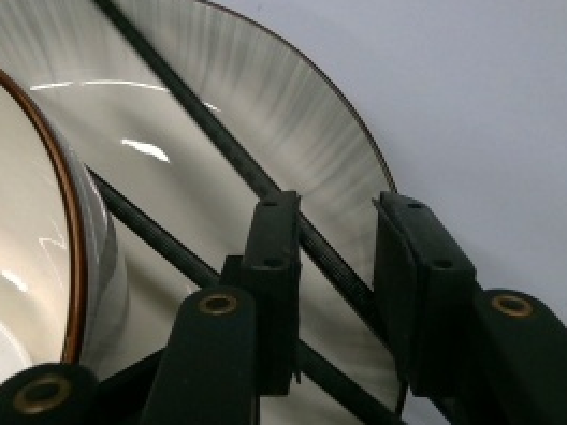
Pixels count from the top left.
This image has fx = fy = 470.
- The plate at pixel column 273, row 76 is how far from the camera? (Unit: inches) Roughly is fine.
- 5 inches, roughly.
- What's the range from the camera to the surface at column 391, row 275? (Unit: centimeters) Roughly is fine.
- Estimated at 9 centimeters.
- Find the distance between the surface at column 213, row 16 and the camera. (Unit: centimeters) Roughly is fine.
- It's 14 centimeters away.
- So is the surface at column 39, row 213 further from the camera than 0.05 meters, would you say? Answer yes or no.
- Yes
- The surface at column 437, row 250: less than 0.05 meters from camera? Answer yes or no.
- No
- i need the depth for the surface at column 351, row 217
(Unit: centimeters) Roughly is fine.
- 12 centimeters.
